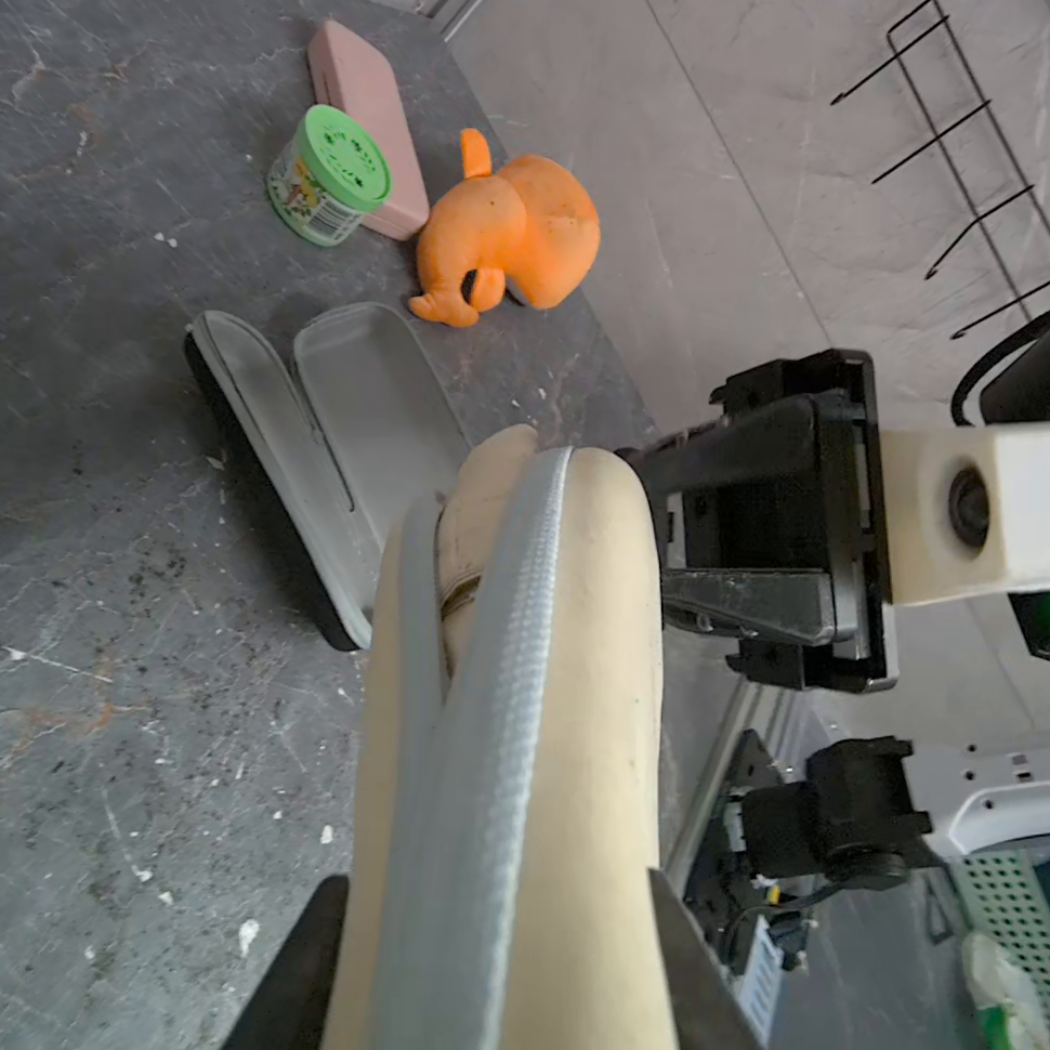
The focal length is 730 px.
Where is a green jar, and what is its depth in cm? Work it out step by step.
Position in the image: (330, 176)
Endpoints: (288, 224), (365, 132)
Apparent size = √((365 - 288)² + (224 - 132)²) = 120 px
True size ≈ 8.0 cm
Distance from the camera = focal length × true size / apparent size = 730 × 8.0 / 120 = 48.7 cm
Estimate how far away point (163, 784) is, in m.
0.302
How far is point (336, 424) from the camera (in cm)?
44.3
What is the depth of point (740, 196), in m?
0.739
